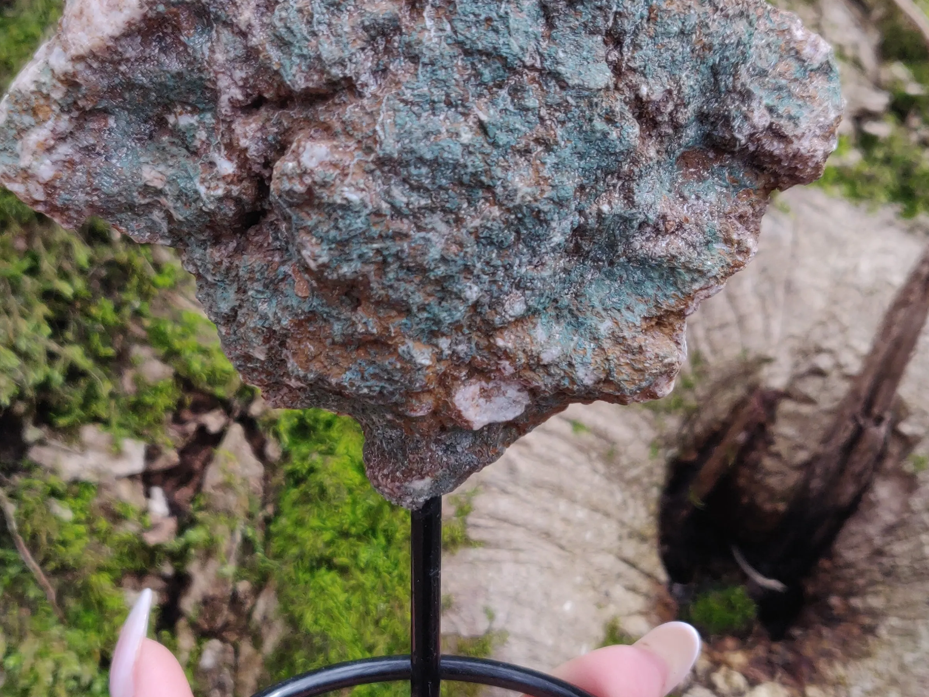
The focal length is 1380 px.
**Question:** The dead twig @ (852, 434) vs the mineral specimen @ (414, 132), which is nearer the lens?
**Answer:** the mineral specimen

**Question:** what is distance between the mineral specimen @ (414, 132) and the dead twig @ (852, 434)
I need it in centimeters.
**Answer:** 17.1 cm

